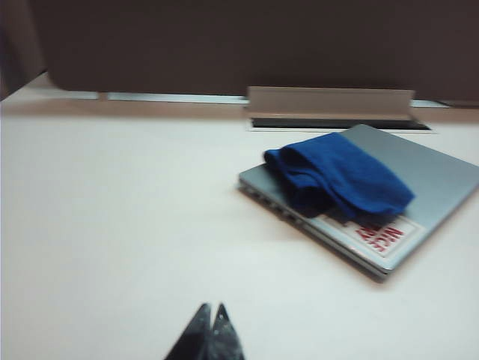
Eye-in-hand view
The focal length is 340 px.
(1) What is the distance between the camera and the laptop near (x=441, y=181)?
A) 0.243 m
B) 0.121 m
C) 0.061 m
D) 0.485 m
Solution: D
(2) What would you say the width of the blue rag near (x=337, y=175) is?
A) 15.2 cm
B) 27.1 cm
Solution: A
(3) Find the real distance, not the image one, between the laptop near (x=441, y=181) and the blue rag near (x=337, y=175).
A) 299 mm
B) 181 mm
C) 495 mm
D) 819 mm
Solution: B
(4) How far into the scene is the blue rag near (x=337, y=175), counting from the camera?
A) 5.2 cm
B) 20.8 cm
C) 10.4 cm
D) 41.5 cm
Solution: D
